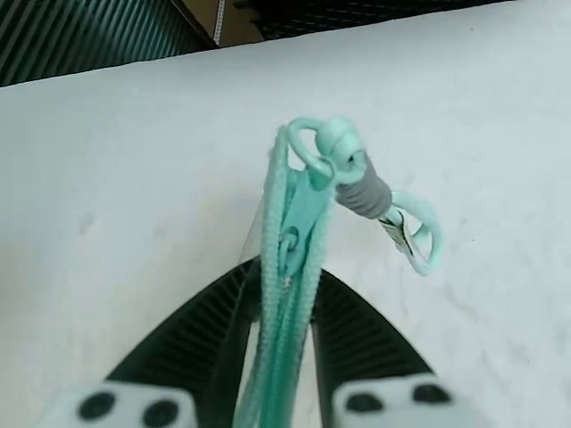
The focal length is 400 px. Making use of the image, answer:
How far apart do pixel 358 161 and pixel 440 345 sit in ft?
0.635

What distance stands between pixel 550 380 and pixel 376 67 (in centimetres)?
28.1

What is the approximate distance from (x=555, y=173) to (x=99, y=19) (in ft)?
3.022

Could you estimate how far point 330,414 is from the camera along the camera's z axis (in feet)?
0.263

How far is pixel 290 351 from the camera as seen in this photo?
0.122 m

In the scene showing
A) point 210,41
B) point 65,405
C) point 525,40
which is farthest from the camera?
point 210,41

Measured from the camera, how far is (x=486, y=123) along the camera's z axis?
323 mm

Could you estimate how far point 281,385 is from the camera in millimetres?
121

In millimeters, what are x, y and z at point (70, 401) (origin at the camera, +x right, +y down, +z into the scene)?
(-42, 35, 75)

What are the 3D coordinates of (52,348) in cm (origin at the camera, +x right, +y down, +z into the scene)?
(-20.6, 11.4, 34.3)

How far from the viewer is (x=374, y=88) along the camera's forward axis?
14.37 inches

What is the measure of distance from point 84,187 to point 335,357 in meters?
0.388

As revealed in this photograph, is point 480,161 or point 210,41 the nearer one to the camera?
point 480,161

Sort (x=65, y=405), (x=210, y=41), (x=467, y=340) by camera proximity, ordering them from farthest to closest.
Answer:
(x=210, y=41) → (x=467, y=340) → (x=65, y=405)

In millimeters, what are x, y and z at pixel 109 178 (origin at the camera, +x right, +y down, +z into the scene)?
(-185, -35, 404)

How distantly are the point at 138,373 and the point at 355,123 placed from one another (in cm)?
30.5

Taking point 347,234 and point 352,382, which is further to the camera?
point 347,234

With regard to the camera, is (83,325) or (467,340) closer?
(467,340)

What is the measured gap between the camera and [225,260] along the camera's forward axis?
33.4cm

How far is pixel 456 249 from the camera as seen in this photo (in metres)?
0.290

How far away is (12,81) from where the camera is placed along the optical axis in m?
0.705

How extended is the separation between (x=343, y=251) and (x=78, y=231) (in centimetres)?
25.7

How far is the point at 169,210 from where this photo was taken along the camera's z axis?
37.0cm
